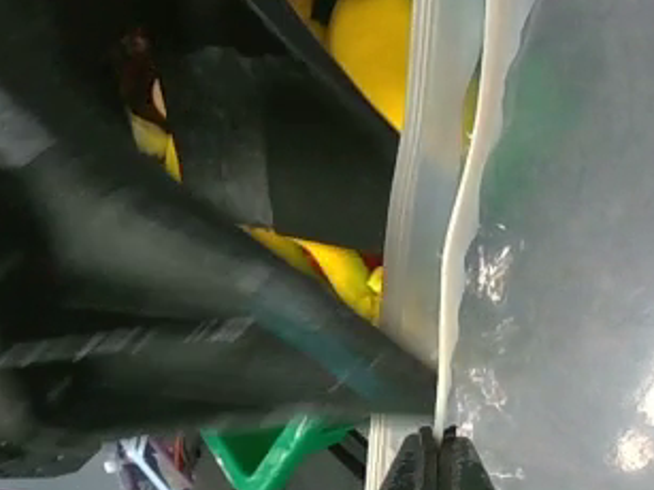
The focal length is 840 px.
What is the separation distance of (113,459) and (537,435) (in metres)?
0.35

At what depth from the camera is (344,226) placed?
209mm

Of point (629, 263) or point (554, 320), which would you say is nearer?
point (629, 263)

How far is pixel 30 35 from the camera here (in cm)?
13.7

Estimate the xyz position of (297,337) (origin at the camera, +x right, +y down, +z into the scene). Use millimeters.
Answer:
(-5, 17, 151)

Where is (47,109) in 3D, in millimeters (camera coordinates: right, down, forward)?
(-41, -20, 134)

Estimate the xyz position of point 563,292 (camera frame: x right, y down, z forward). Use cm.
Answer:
(9.8, 2.0, 33.8)

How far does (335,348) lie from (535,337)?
217 millimetres

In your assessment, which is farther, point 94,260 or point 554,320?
point 554,320

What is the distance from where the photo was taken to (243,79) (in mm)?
194

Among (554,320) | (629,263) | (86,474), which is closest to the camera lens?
(629,263)

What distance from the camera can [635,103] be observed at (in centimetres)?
31.3

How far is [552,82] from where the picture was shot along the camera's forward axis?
0.34 m

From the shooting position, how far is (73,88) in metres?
0.14

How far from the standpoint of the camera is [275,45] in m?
0.19

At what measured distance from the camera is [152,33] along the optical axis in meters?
0.20

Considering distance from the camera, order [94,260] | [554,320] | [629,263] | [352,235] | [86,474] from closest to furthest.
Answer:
[94,260]
[352,235]
[629,263]
[554,320]
[86,474]

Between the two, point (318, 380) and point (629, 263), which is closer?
point (318, 380)

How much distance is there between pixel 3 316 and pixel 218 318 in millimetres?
36

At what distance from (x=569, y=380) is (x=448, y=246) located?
20.0cm

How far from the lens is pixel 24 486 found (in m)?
0.70

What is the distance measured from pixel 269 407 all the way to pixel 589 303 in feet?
0.67

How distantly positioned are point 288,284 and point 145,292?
0.085 ft
